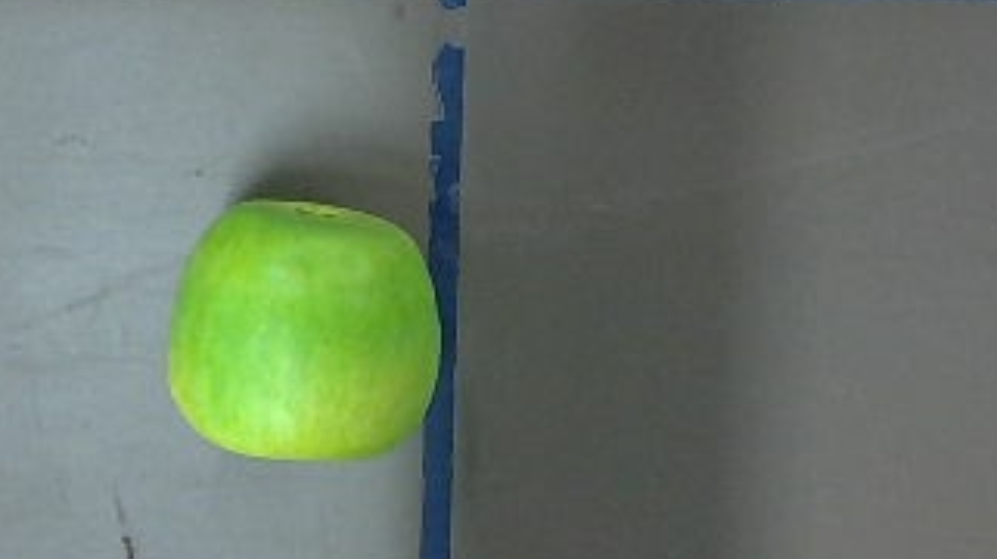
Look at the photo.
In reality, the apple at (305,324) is three inches wide.
